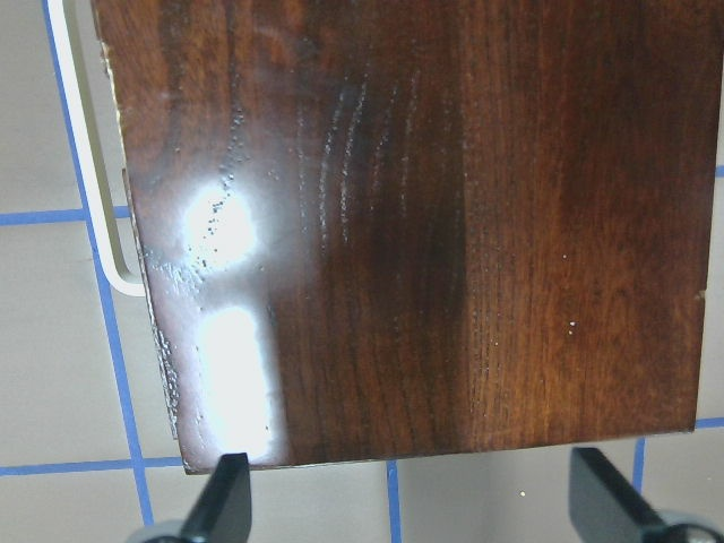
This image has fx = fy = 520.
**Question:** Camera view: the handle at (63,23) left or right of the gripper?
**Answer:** That's left.

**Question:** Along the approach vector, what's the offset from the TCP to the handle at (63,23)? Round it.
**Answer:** 12 cm or so.

